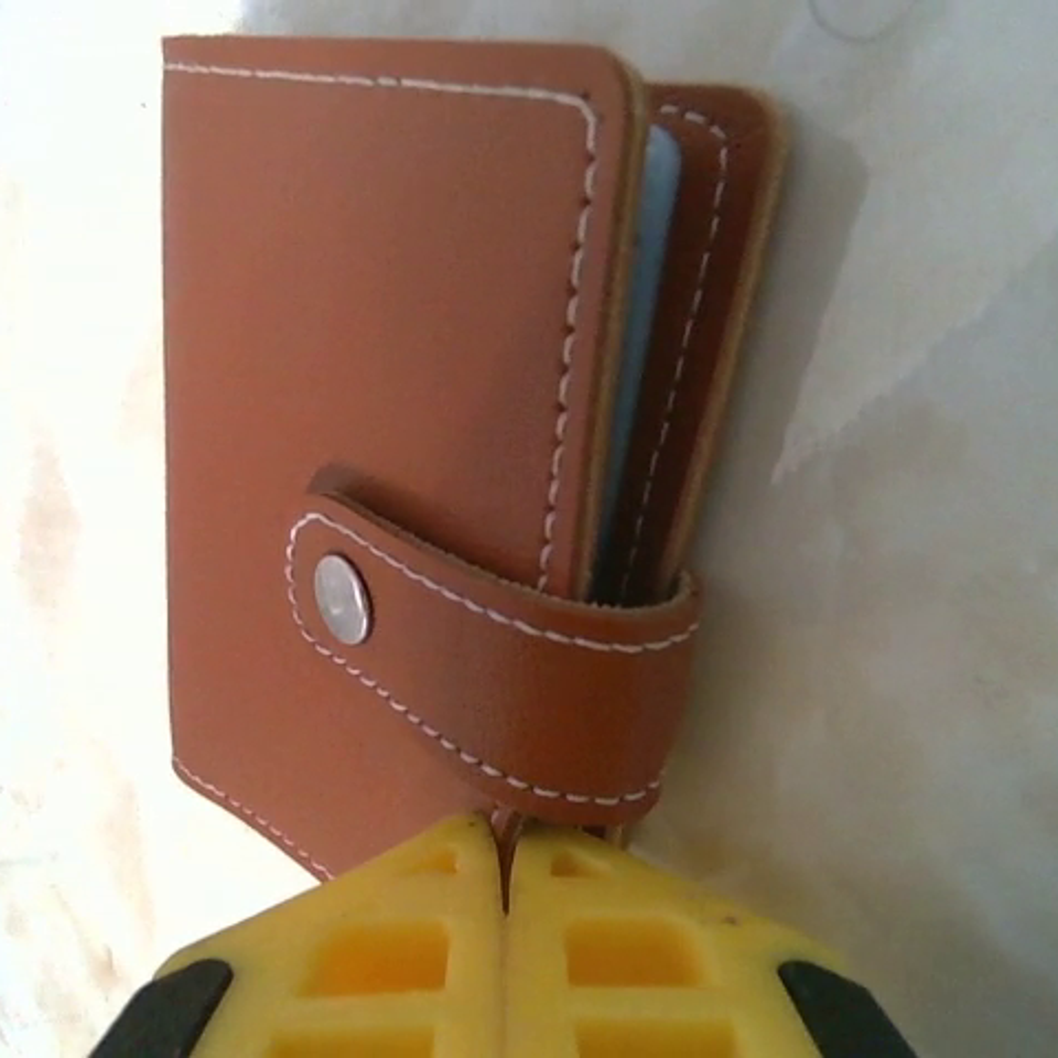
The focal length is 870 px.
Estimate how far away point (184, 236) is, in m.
0.10
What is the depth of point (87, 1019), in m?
0.25
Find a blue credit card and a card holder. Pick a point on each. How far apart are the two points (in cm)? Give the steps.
Blue credit card: pixel (664, 155), depth ≈ 6.7 cm
Card holder: pixel (400, 214), depth ≈ 7.9 cm
Difference across the image ≈ 2.2 cm
Depth difference = 7.9 − 6.7 = 1.2 cm
Distance = √(difference across the image² + depth difference²) = √(2.2² + 1.2²) = 2.5 cm
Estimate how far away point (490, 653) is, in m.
0.08
